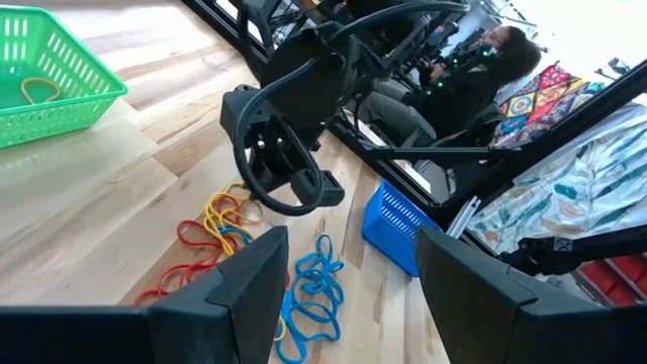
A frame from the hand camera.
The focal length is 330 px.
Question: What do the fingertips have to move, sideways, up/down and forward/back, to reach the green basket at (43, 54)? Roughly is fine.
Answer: 29 cm left, 7 cm up and 25 cm forward.

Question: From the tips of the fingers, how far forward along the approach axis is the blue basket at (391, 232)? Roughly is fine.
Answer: About 36 cm.

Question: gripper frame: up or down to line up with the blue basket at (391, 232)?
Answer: Down.

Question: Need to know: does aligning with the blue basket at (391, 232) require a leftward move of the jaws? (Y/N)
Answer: N.

